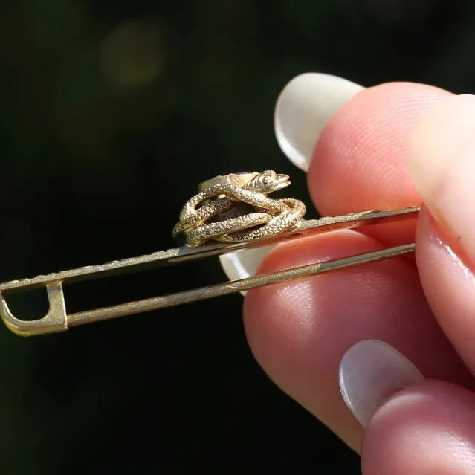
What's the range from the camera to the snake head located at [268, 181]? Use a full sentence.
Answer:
The image puts the snake head located at [268, 181] at a depth of 82 millimeters.
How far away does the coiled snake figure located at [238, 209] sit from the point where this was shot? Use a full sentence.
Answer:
Measured from the camera, the coiled snake figure located at [238, 209] is 82 millimeters away.
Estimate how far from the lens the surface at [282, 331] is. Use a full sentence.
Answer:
The surface at [282, 331] lies at roughly 87 millimeters from the camera.
